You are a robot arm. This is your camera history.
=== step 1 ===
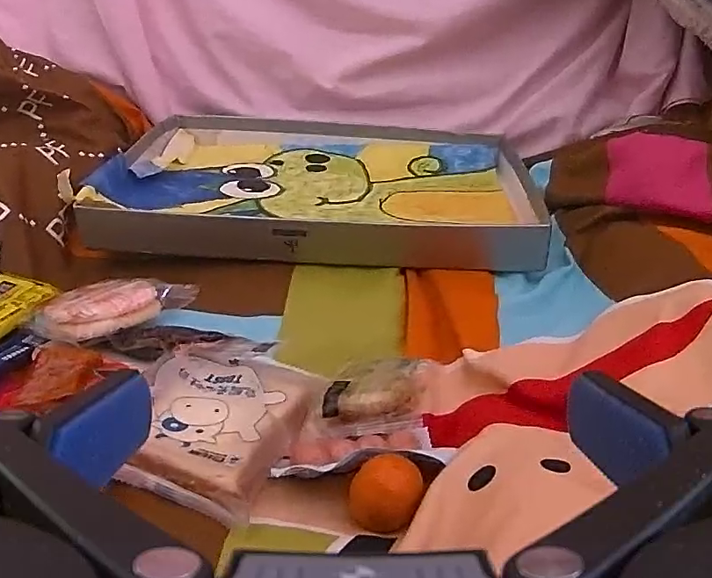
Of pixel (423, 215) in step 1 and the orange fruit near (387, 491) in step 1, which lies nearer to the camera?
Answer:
orange fruit near (387, 491) in step 1
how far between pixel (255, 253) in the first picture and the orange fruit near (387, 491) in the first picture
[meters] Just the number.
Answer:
0.228
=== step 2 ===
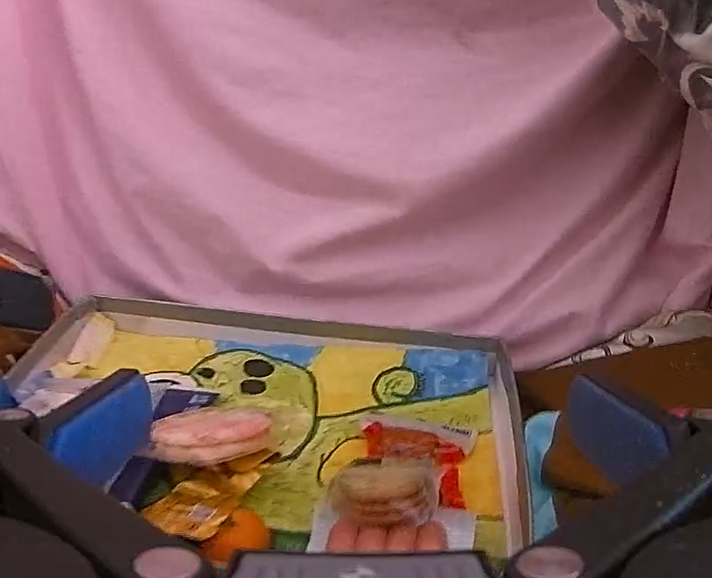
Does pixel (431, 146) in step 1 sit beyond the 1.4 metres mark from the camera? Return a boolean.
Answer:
false
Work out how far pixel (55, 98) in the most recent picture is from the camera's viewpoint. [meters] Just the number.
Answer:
0.526
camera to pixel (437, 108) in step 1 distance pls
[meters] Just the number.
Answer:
0.670
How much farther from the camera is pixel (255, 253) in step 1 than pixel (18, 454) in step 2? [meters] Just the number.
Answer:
0.376
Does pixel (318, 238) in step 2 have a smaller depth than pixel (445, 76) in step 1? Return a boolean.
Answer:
true
